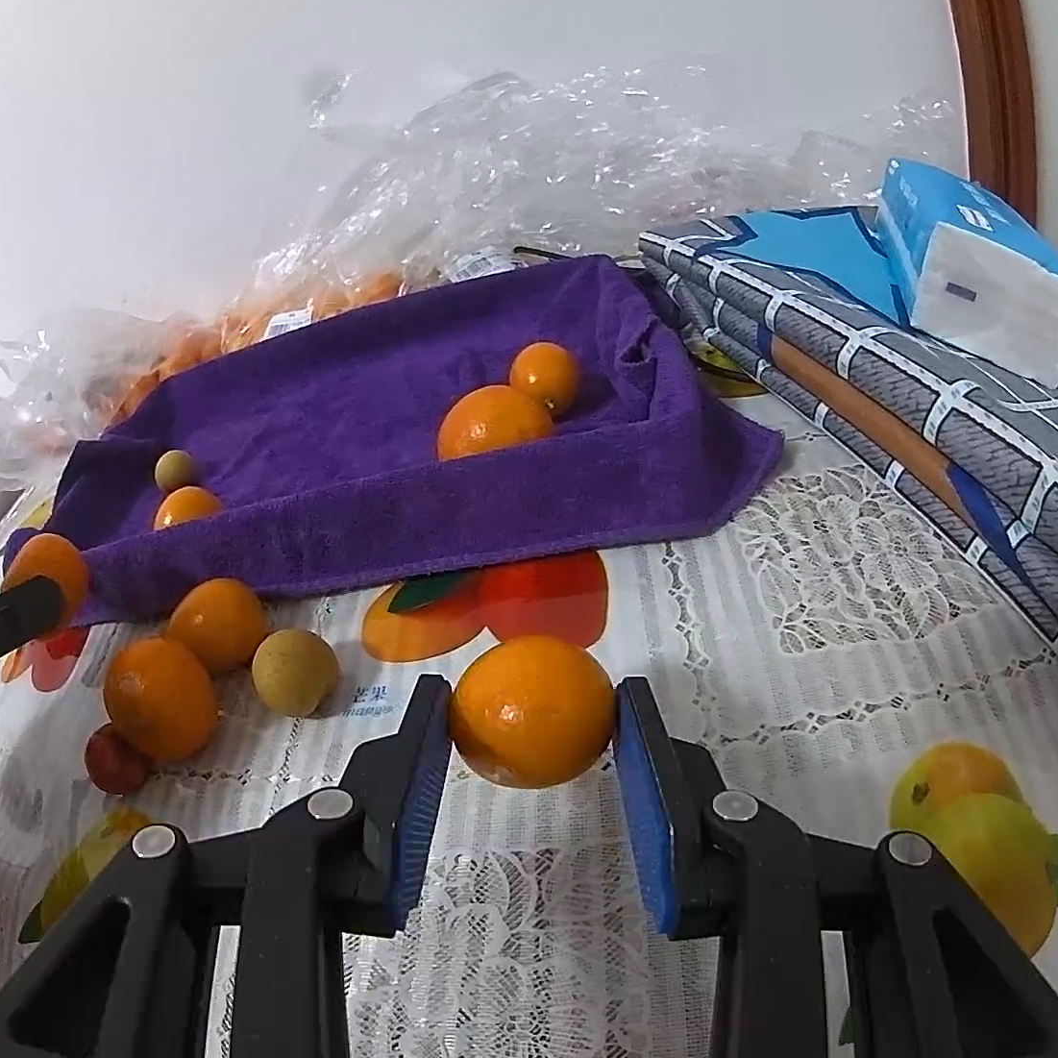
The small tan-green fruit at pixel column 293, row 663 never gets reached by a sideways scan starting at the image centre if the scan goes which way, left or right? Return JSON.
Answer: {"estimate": "right"}
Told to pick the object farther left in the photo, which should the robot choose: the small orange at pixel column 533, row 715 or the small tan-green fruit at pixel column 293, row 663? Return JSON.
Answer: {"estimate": "the small tan-green fruit"}
